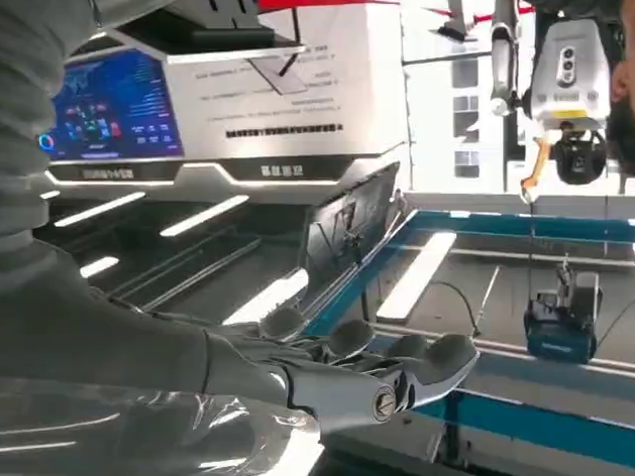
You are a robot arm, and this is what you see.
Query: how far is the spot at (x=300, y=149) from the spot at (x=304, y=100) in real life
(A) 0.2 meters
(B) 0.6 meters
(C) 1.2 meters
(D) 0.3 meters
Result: (B) 0.6 meters
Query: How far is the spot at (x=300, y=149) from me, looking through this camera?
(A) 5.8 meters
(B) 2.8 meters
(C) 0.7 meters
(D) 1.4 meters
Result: (A) 5.8 meters
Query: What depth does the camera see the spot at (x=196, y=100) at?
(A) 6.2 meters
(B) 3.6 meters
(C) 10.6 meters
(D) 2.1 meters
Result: (A) 6.2 meters
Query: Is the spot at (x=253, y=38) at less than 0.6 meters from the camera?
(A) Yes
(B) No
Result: (B) No
